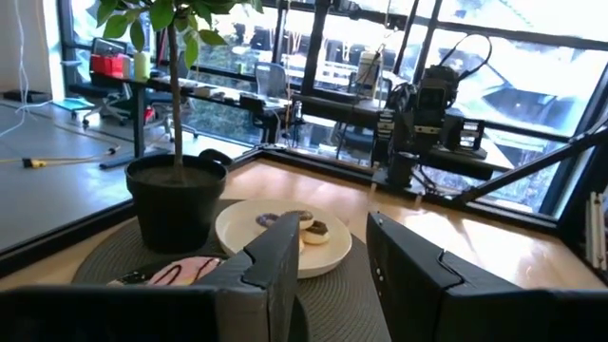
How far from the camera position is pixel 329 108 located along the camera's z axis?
1.239 m

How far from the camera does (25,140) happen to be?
3.489m

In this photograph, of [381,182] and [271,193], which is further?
[381,182]

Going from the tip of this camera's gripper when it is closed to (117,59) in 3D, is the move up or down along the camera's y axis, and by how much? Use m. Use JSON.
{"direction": "up", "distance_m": 1.049}

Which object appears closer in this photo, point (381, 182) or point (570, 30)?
point (381, 182)

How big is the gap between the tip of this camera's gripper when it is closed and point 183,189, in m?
0.282

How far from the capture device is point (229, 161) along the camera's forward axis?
71.0cm

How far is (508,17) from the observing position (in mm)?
2603

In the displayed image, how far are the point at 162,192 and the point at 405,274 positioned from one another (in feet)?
1.067

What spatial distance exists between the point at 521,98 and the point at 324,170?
2791 millimetres

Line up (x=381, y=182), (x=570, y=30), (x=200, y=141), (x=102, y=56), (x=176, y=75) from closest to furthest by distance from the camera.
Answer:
1. (x=176, y=75)
2. (x=381, y=182)
3. (x=570, y=30)
4. (x=102, y=56)
5. (x=200, y=141)

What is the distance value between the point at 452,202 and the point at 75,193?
9.594 ft

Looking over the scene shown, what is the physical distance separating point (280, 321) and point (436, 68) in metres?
0.574

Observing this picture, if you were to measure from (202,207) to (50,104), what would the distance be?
637.6 cm

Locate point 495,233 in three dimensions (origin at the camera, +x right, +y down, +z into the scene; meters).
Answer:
(0.397, 0.125, 0.641)

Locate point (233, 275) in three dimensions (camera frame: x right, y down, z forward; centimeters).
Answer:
(-1.5, 2.1, 6.3)

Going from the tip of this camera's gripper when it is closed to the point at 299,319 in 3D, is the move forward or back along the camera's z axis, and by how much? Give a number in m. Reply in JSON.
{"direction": "forward", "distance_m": 0.175}

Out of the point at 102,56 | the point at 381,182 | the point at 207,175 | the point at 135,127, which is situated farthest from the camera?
the point at 135,127

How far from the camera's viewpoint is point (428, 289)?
63mm

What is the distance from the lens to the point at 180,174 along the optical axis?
0.397 meters

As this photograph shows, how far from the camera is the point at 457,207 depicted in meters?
0.733

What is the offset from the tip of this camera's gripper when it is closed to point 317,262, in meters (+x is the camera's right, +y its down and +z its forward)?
(0.004, 0.099, 0.300)

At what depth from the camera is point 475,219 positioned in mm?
702

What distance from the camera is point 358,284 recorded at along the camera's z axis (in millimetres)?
390

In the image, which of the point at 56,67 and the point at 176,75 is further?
the point at 56,67

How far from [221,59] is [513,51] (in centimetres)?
329.5

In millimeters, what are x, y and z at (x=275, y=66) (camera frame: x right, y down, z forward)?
(-377, -1270, 3636)
